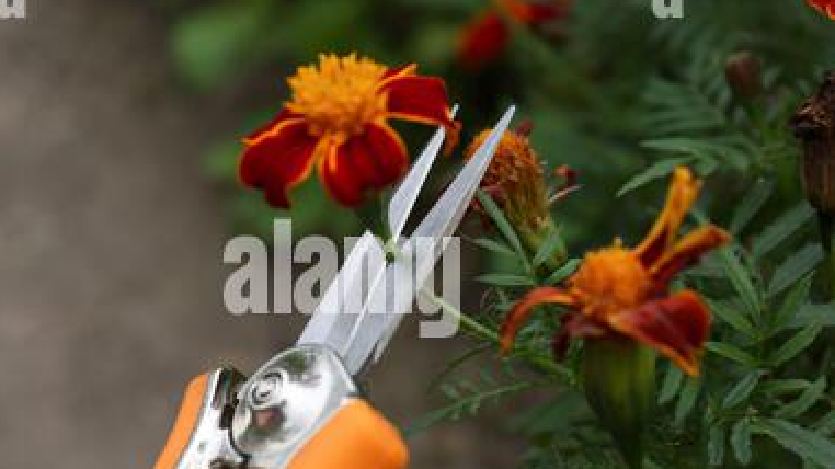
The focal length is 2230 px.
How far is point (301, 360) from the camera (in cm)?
42.8
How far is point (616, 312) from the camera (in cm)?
39.7
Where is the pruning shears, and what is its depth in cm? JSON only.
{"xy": [277, 441], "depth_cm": 41.7}
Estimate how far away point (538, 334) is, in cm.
45.4
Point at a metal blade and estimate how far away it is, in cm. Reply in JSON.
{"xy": [417, 259], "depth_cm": 43.5}
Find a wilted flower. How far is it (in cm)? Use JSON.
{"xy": [632, 316], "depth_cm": 39.3}
